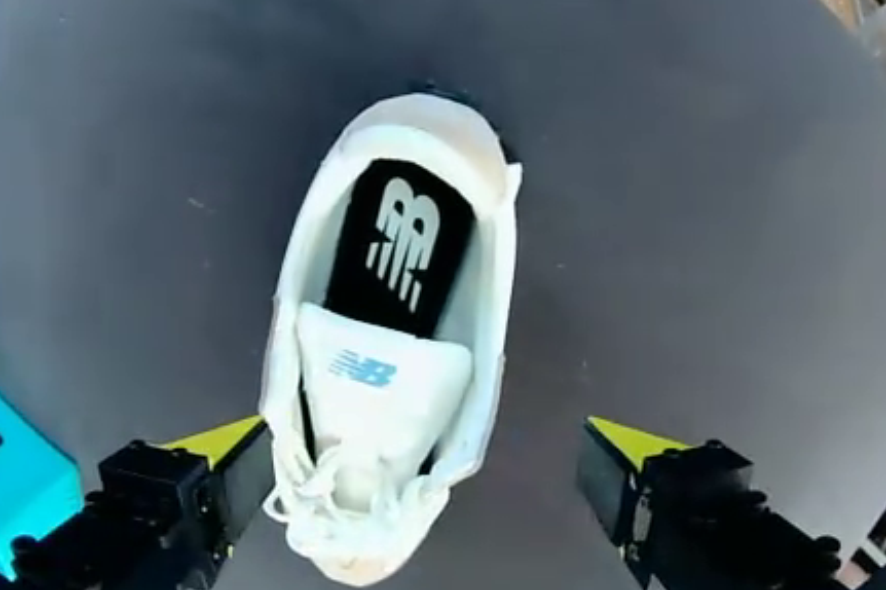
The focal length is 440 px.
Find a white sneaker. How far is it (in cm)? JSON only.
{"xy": [381, 385], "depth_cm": 15.4}
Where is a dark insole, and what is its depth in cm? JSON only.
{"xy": [403, 235], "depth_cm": 20.0}
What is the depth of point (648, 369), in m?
0.248
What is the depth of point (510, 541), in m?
0.272
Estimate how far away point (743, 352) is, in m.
0.244
